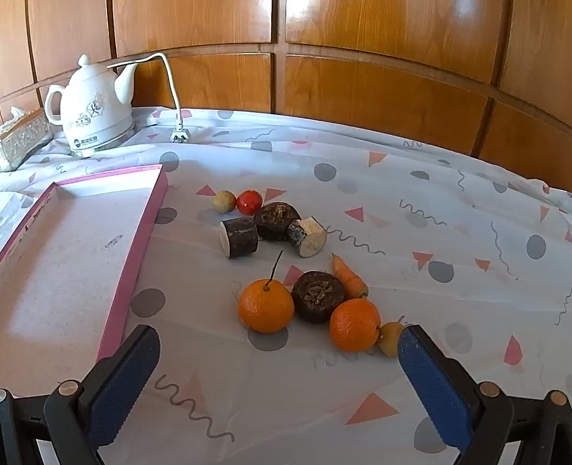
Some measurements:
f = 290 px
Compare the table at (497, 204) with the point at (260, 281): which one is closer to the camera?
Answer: Should be the point at (260, 281).
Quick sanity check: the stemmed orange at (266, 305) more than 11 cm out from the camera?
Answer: yes
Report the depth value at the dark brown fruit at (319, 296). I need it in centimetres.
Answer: Approximately 21.7 cm.
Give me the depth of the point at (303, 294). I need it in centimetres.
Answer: 21.7 cm.
